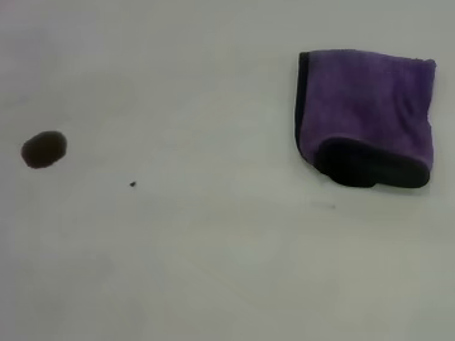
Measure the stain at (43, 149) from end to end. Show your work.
Actual size ≈ 3.5 cm
Endpoints: (23, 160), (65, 139)
Size in pixels = √((65 - 23)² + (160 - 139)²) = 47 px
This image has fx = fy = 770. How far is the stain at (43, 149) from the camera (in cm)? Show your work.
Depth = focal length × actual size / size in pixels = 770 × 3.5 / 47 = 57.3 cm
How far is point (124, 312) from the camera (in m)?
0.522
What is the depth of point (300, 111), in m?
0.587
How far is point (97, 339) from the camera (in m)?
0.513
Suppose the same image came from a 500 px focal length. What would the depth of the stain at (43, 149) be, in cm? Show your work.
Depth = focal length × actual size / size in pixels = 500 × 3.5 / 47 = 37.2 cm
